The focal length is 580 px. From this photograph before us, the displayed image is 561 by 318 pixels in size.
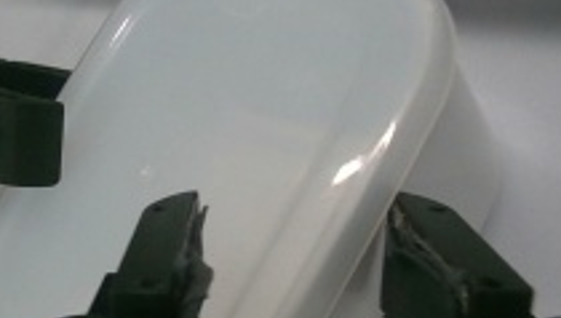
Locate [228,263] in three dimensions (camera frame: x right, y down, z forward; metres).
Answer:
(-0.010, 0.020, 0.107)

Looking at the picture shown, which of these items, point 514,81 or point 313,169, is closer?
point 313,169

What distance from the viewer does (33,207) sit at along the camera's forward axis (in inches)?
6.18

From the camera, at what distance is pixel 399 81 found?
109mm

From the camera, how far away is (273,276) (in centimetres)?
10.4

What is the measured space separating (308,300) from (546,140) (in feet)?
0.30

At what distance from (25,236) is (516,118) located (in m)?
0.14

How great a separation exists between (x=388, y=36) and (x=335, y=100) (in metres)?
0.02

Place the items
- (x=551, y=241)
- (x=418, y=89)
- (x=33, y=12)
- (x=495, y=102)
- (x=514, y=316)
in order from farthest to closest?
(x=33, y=12), (x=495, y=102), (x=551, y=241), (x=418, y=89), (x=514, y=316)

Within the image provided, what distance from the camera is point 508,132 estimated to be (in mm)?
164

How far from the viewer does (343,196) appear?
10.0 centimetres

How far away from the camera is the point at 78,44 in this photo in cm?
32.1

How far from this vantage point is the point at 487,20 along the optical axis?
0.18 m

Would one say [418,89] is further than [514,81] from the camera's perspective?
No

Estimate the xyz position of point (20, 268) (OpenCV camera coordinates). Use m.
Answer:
(-0.069, 0.029, 0.148)

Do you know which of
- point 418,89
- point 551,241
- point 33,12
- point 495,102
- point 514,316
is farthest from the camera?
point 33,12

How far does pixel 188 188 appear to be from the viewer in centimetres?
12.7

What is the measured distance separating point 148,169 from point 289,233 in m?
0.05

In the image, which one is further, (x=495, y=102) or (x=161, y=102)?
(x=495, y=102)

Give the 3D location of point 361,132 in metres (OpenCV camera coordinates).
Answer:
(0.015, -0.005, 0.108)

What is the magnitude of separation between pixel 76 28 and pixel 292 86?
0.25 metres

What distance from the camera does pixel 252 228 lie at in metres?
0.11
